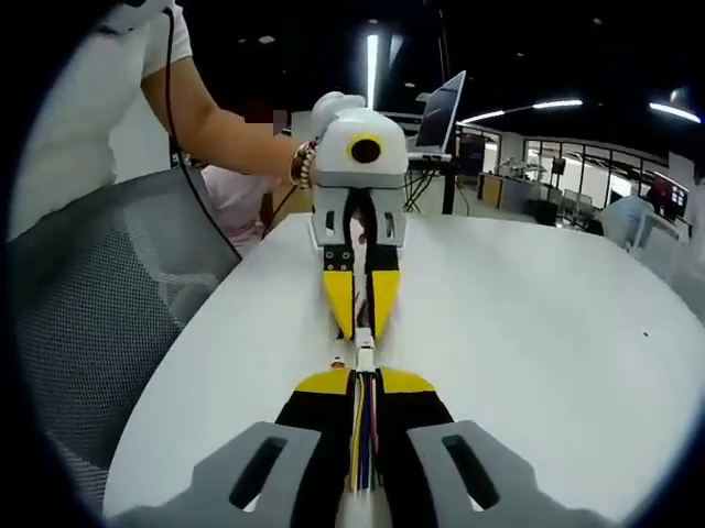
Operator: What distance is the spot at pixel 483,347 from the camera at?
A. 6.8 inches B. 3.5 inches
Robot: A.
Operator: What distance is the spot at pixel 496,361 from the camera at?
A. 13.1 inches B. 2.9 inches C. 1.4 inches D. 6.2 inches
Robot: D.
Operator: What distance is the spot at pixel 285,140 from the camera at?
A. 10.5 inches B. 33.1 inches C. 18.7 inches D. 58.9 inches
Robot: A.
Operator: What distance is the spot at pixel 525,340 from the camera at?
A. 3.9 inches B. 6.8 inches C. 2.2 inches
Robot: B.
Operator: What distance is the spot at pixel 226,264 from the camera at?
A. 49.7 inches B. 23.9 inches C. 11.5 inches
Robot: C.
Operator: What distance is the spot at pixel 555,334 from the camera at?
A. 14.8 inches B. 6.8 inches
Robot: B.
